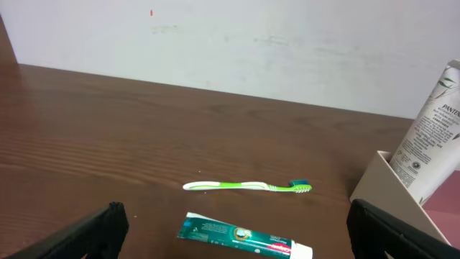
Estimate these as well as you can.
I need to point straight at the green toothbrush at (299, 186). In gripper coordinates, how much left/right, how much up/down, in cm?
Right 10.1 centimetres, down 15.7 centimetres.
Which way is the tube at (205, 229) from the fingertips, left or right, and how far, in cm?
Left 2.9 centimetres.
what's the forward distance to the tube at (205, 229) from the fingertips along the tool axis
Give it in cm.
11.4 centimetres.
